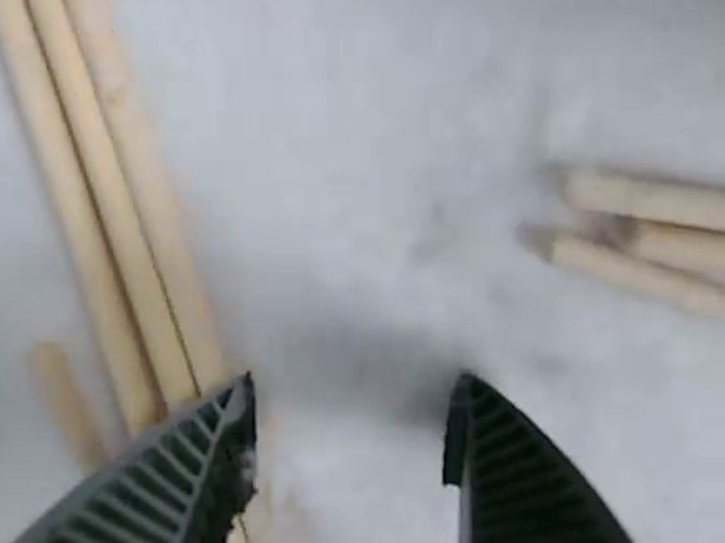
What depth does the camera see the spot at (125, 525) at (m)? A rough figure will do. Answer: 0.09 m
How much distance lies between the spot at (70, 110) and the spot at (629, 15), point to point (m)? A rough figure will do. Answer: 0.08 m
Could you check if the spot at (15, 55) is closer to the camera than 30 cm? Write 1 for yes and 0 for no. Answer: 1
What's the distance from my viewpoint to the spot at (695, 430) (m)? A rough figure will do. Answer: 0.13 m
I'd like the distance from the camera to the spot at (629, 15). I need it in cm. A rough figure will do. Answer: 11 cm
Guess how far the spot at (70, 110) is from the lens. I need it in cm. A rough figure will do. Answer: 11 cm
